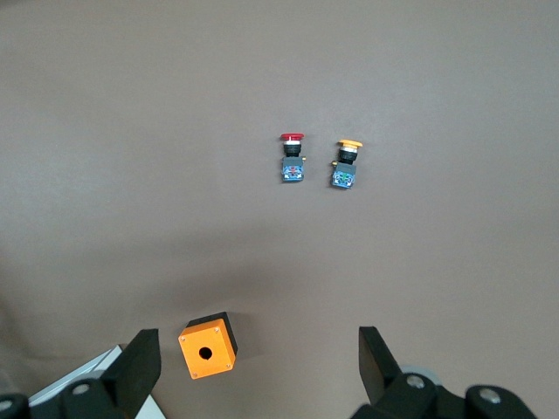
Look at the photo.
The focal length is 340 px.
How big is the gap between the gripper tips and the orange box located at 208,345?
About 430 mm straight-line.
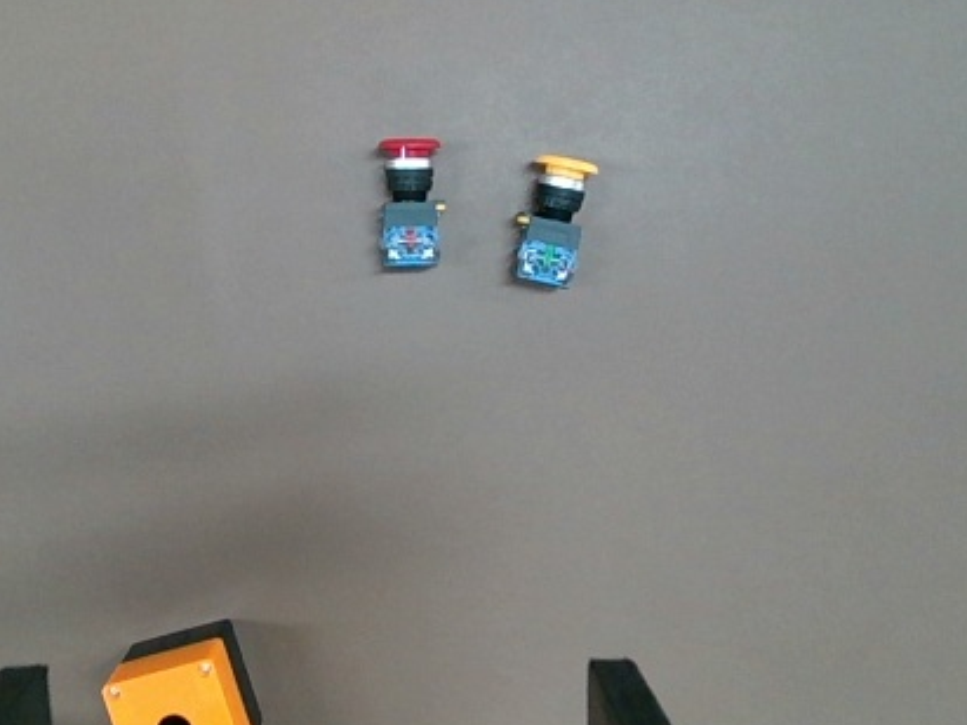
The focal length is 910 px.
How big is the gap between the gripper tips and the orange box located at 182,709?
About 430 mm straight-line.
